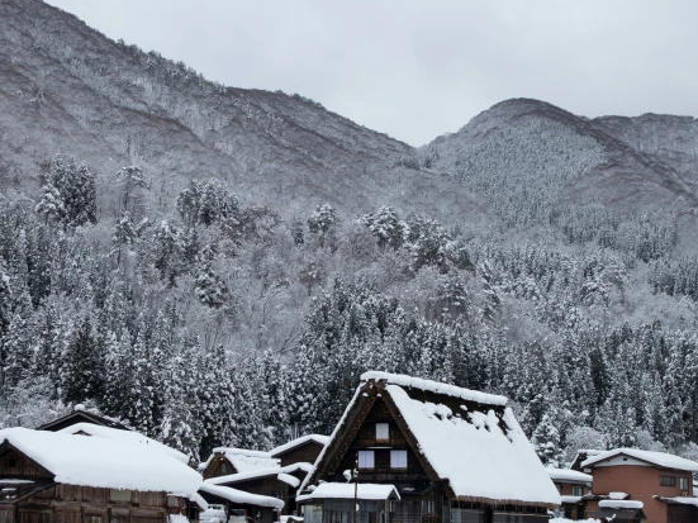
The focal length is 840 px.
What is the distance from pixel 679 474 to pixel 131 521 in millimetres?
47934

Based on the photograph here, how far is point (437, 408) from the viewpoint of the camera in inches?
1703

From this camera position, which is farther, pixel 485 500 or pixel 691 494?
pixel 691 494

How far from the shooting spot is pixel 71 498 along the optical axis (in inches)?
925

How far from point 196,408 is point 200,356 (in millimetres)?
8005

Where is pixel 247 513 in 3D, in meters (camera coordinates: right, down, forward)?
(-6.68, 16.64, 54.94)

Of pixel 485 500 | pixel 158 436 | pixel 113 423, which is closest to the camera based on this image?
pixel 485 500

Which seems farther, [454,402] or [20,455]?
[454,402]

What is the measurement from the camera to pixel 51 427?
45688 millimetres

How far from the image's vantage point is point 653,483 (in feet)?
196

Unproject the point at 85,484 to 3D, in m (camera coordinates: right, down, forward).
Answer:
(-7.42, 6.29, 23.61)

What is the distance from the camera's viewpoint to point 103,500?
80.6ft

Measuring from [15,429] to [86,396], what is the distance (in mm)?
42589

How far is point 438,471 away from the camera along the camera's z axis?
37.8 metres

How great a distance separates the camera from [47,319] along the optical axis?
71582 mm

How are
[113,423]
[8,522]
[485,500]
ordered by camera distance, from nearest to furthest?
1. [8,522]
2. [485,500]
3. [113,423]

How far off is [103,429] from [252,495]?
17.3 meters

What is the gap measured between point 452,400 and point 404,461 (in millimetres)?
5639

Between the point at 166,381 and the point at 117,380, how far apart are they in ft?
13.0

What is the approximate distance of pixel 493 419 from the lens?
4694 cm

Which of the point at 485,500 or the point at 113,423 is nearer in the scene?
the point at 485,500

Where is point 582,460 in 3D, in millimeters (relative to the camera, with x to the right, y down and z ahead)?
(19873, 16952, 70289)

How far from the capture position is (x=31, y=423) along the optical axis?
5878cm
